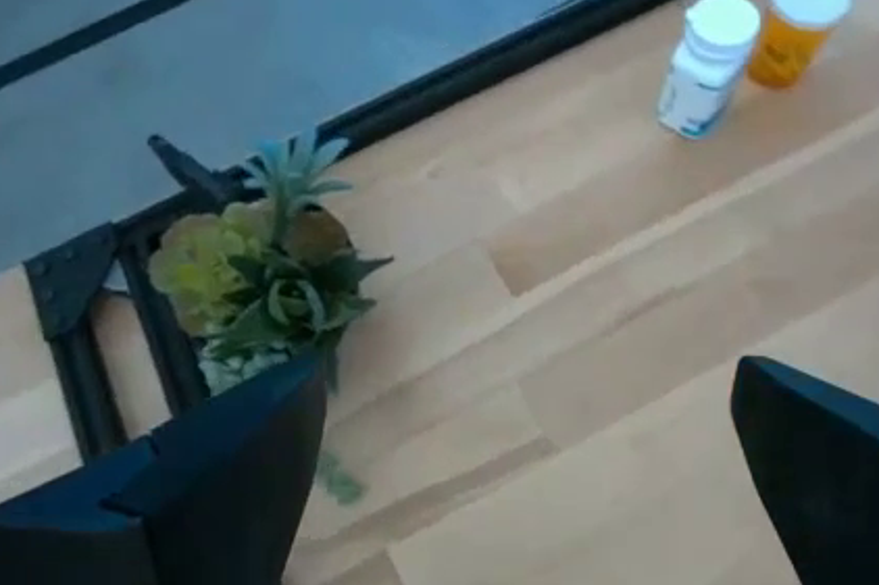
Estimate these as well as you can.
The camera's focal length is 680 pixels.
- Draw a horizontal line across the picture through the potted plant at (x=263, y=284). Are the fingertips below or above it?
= below
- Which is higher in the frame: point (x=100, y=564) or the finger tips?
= the finger tips
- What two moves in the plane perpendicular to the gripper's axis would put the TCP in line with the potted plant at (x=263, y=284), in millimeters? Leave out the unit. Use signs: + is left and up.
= +111, -61
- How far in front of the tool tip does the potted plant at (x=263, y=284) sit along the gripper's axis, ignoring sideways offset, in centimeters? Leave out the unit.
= 21.6
